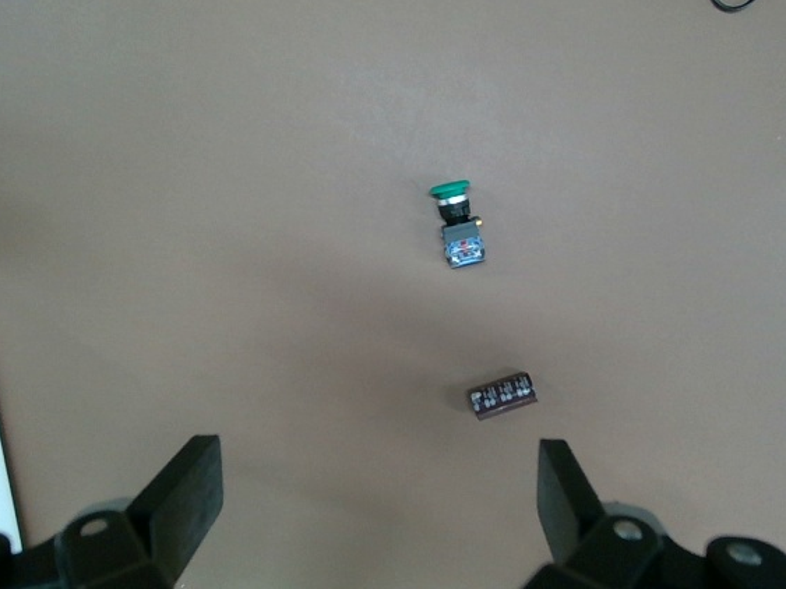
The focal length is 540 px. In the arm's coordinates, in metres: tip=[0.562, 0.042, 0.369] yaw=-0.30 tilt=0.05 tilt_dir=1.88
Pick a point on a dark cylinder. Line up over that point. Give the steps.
Dark cylinder: pixel (503, 394)
Spot straight below the gripper: (416, 286)
Gap right in the picture ≈ 0.082 m
Gap up in the picture ≈ -0.103 m
Picture right, in the arm's axes = (cos(yaw), sin(yaw)) = (cos(-0.30), sin(-0.30)) = (0.955, -0.296)
Picture up, in the arm's axes = (-sin(yaw), cos(yaw)) = (0.296, 0.955)
Move = gap right * picture right + gap up * picture up = 0.082 * (0.955, -0.296) + (-0.103) * (0.296, 0.955) = (0.048, -0.123) m
Goal = tip + move = (0.562, 0.042) + (0.048, -0.123) = (0.610, -0.081) m
Length of the move = sqrt(0.048^2 + (-0.123)^2) = 0.132 m
Lined up to begin with (within 0.02 m)? 0.132 >= 0.02, so no
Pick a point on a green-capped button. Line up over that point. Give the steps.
Green-capped button: pixel (455, 219)
Spot straight below the gripper: (416, 286)
Gap right in the picture ≈ 0.038 m
Gap up in the picture ≈ 0.066 m
Picture right, in the arm's axes = (cos(yaw), sin(yaw)) = (cos(-0.30), sin(-0.30)) = (0.955, -0.296)
Picture up, in the arm's axes = (-sin(yaw), cos(yaw)) = (0.296, 0.955)
Move = gap right * picture right + gap up * picture up = 0.038 * (0.955, -0.296) + 0.066 * (0.296, 0.955) = (0.056, 0.052) m
Goal = tip + move = (0.562, 0.042) + (0.056, 0.052) = (0.618, 0.094) m
Length of the move = sqrt(0.056^2 + 0.052^2) = 0.076 m
Lined up to begin with (within 0.02 m)? 0.076 >= 0.02, so no
